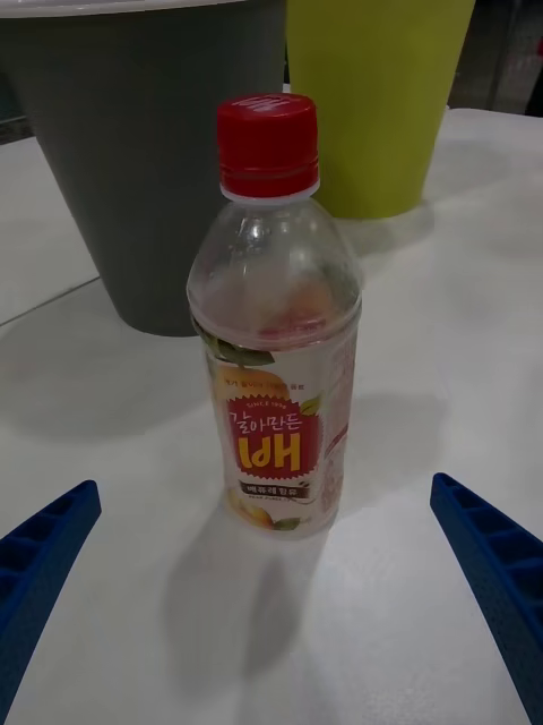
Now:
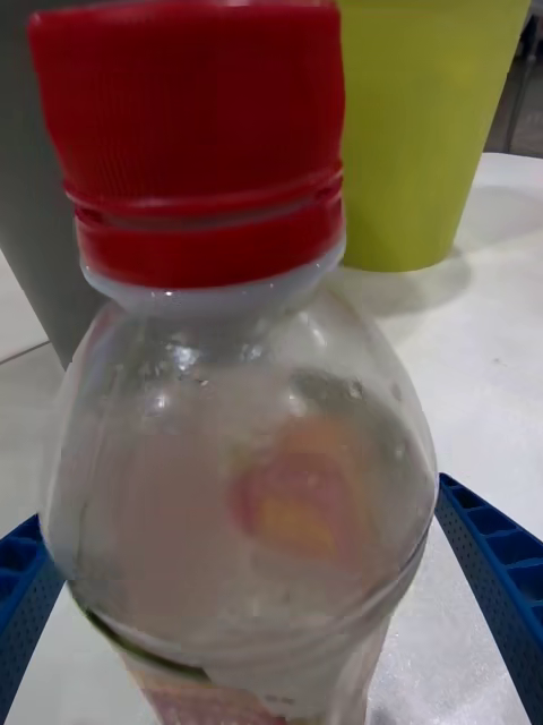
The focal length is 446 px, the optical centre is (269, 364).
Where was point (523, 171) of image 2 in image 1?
[490, 127]
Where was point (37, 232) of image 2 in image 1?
[114, 189]
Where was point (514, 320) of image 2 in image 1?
[464, 255]
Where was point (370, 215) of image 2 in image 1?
[351, 171]
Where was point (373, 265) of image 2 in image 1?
[354, 214]
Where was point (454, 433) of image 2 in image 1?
[411, 335]
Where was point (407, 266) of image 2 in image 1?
[382, 215]
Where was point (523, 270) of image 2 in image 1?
[477, 216]
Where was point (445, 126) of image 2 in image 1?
[410, 95]
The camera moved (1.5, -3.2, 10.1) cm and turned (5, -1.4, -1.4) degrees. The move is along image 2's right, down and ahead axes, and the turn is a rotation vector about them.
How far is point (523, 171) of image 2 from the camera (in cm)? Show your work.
Same point in image 1: (490, 127)
Lens distortion: small
With the camera's turn undone = (490, 127) rotated by (-5, 1.4, 1.4) degrees = (500, 178)
Disparity in x = 500 − 523 = -23 px
Pixels from centre = 500 − 269 = 231 px
Depth = (focal length × move right − pixels from centre × move ahead) / disparity = (446 × 1.5 − 231 × 10.1) / (-23) = (669 − 2333.1) / (-23) = -1664.1 / (-23) = 72.4 cm
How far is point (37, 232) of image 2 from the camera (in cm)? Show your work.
Same point in image 1: (114, 189)
Lens distortion: small
With the camera's turn undone = (114, 189) rotated by (-5, 1.4, 1.4) degrees = (134, 230)
Disparity in x = 134 − 37 = 97 px
Pixels from centre = 134 − 269 = -135 px
Depth = (focal length × move right − pixels from centre × move ahead) / disparity = (446 × 1.5 − (-135) × 10.1) / 97 = (669 − (-1363.5)) / 97 = 2032.5 / 97 = 21.0 cm
